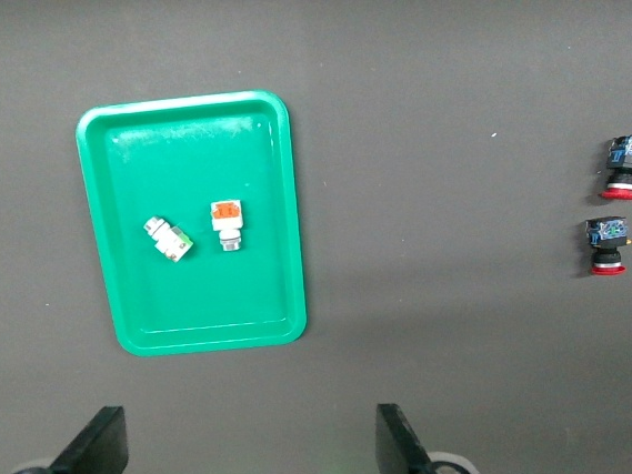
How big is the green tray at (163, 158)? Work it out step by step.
Real size ≈ 32.9 cm
Edge pixels: (179, 99), (204, 350)
Size in pixels = √((204 - 179)² + (350 - 99)²) = 252 px
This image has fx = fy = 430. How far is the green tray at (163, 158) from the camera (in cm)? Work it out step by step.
Distance = focal length × real size / size in pixels = 430 × 32.9 / 252 = 56.1 cm
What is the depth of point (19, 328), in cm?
62.0
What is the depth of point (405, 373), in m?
0.639
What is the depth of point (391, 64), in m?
0.534
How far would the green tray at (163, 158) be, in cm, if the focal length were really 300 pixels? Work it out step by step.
Distance = focal length × real size / size in pixels = 300 × 32.9 / 252 = 39.2 cm
